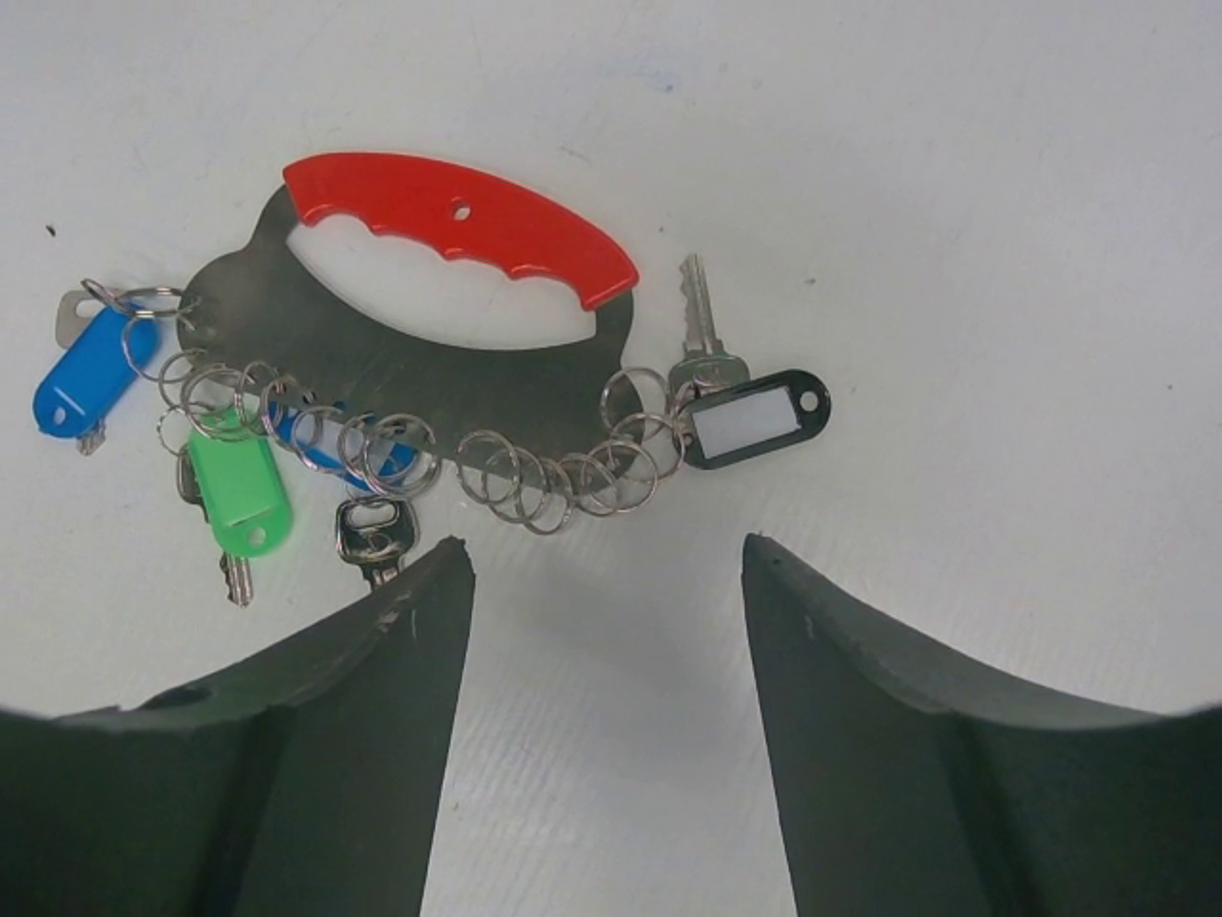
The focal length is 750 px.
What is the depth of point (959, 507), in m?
0.22
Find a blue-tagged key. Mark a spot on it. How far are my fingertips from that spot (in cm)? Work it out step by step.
Where the fingertips would meet: at (606, 557), depth ≈ 14.9 cm
Blue-tagged key: at (90, 377), depth ≈ 22.8 cm
Ahead = object depth - fingertip depth = 22.8 - 14.9 = 7.9 cm
Right of the fingertips ≈ -16.0 cm
Down from the fingertips ≈ -4.6 cm
Straight-line distance = √(ahead² + right² + down²) = √(7.9² + (-16.0)² + (-4.6)²) = 18.4 cm
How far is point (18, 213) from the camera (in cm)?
24.0
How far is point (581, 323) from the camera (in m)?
0.23
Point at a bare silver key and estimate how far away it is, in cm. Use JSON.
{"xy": [707, 363], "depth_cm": 22.6}
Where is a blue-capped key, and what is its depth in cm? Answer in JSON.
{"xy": [388, 457], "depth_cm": 22.7}
